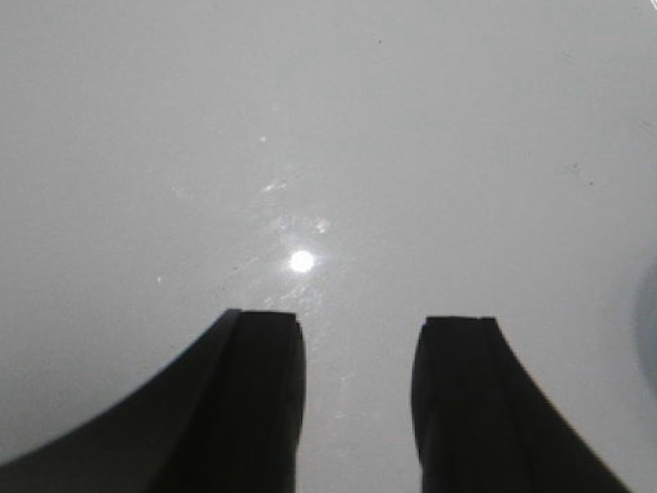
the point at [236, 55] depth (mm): 602
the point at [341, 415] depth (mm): 431
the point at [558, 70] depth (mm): 551
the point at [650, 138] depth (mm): 507
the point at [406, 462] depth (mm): 412
